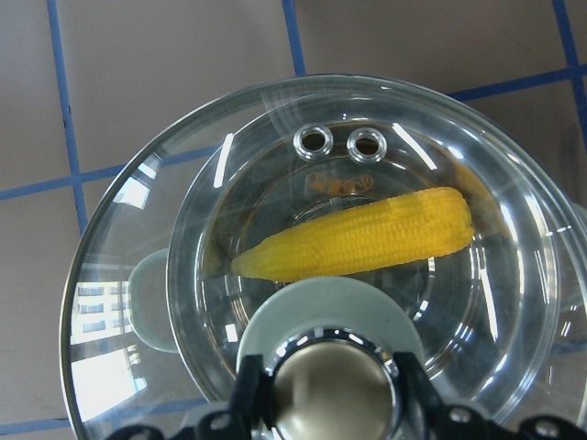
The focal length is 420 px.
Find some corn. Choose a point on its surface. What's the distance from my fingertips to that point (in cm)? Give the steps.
Where the fingertips would meet: pixel (327, 376), depth: about 16.0 cm
Corn: pixel (420, 225), depth: about 28.9 cm
Ahead = object depth - fingertip depth = 28.9 - 16.0 = 12.9 cm
Right of the fingertips: about 7.2 cm
Down from the fingertips: about -5.5 cm
Straight-line distance = sqrt(ahead^2 + right^2 + down^2) = sqrt(12.9^2 + 7.2^2 + (-5.5)^2) = 15.8 cm
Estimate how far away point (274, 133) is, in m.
0.22
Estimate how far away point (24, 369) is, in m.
0.43
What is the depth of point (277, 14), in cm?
41.2
